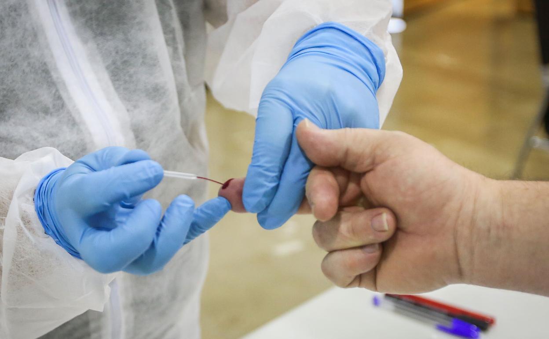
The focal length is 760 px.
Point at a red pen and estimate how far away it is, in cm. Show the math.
Position in the image: (447, 308)
Endpoints: (389, 294), (495, 321)
Size in pixels = sqrt((495 - 389)^2 + (321 - 294)^2) = 109 px
Real size ≈ 10.1 cm
Distance from the camera = focal length * real size / size in pixels = 760 * 10.1 / 109 = 70.4 cm
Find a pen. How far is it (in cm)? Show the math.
Position in the image: (446, 310)
Endpoints: (385, 294), (492, 323)
Size in pixels = sqrt((492 - 385)^2 + (323 - 294)^2) = 111 px
Real size ≈ 10.3 cm
Distance from the camera = focal length * real size / size in pixels = 760 * 10.3 / 111 = 70.5 cm
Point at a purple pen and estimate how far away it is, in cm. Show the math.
Position in the image: (430, 317)
Endpoints: (373, 299), (480, 335)
Size in pixels = sqrt((480 - 373)^2 + (335 - 299)^2) = 113 px
Real size ≈ 10.4 cm
Distance from the camera = focal length * real size / size in pixels = 760 * 10.4 / 113 = 69.9 cm
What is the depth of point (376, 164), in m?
0.602
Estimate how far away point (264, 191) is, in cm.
59.0
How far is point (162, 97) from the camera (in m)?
0.637
